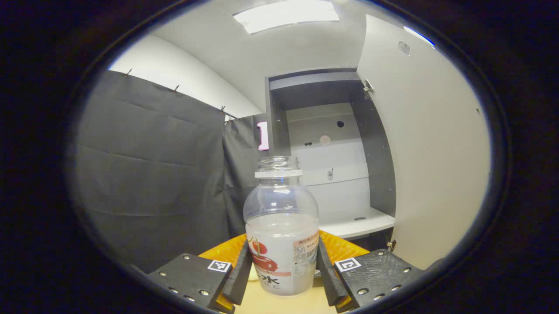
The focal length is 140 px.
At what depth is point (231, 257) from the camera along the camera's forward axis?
3.05 inches

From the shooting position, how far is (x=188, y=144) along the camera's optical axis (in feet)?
2.774

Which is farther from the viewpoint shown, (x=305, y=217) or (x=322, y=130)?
(x=322, y=130)

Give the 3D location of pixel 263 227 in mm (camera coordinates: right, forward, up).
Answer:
(-11, 88, -55)

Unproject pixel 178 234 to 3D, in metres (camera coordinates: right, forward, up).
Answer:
(-0.623, 0.575, -0.535)

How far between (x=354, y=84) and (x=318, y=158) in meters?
0.425

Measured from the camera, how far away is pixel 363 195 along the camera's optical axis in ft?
1.849

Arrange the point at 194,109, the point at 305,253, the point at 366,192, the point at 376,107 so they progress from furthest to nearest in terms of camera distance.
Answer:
the point at 194,109, the point at 366,192, the point at 376,107, the point at 305,253

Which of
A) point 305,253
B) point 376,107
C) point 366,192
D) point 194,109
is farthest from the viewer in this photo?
point 194,109

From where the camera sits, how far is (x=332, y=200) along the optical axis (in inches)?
23.64

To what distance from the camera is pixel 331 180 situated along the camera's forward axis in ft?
2.021

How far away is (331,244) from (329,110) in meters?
0.712

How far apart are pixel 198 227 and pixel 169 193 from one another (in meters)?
0.321

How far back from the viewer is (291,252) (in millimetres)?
79

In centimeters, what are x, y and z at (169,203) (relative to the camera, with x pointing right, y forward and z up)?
(-66.1, 60.9, -30.3)

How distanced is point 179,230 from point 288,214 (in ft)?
3.033

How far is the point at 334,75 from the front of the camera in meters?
0.435

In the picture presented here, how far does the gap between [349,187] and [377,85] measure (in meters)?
0.508

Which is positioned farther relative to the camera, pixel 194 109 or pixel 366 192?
pixel 194 109

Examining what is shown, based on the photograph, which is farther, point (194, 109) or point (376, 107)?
point (194, 109)

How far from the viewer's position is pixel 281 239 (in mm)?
81

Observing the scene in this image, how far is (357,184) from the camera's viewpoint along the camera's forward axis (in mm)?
581

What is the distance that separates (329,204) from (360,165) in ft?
0.847
